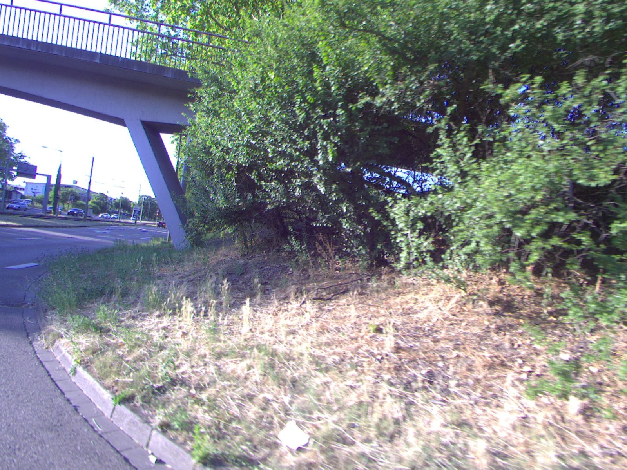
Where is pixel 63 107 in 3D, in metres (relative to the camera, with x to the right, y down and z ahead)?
(-8.60, -4.23, 13.93)

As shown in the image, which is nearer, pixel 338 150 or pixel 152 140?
pixel 338 150

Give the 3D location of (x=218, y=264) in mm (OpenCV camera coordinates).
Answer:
(-2199, 663, 9046)

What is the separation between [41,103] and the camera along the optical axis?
567 inches

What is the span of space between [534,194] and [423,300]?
2.50 metres

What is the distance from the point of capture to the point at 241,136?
656cm

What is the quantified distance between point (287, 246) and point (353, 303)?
12.2ft

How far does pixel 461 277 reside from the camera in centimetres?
565

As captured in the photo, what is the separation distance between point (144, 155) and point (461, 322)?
11.7 m

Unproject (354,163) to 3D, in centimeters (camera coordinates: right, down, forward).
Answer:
(57, -96, 542)

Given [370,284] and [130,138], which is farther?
[130,138]

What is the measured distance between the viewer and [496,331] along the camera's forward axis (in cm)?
424

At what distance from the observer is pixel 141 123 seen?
13.1 m

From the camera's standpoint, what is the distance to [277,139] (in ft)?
19.0

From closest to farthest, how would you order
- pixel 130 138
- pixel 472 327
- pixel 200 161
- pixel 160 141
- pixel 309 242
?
pixel 472 327 → pixel 200 161 → pixel 309 242 → pixel 130 138 → pixel 160 141

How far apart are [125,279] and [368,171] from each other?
5587 millimetres

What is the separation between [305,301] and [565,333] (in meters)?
3.18

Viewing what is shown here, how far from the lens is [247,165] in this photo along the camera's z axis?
242 inches

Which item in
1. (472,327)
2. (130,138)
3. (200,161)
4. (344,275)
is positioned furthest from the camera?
(130,138)

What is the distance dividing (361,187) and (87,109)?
1134 centimetres

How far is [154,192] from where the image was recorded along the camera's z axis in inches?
511

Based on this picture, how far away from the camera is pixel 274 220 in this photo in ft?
26.5

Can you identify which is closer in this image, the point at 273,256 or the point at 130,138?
the point at 273,256
